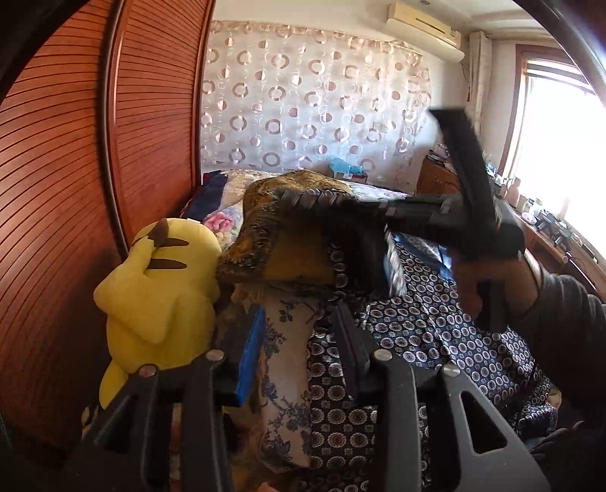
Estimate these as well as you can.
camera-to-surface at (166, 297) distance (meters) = 0.334
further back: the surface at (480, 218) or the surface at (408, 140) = surface at (408, 140)
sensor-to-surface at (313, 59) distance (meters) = 1.506
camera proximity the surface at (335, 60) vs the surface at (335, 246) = surface at (335, 246)
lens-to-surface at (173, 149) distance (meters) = 0.834
